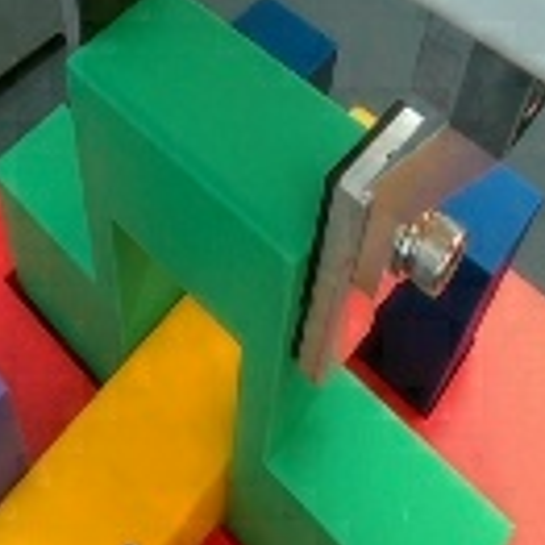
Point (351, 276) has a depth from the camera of 11.8 cm.
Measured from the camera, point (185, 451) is 17.0 cm away.
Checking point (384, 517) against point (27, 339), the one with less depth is point (384, 517).
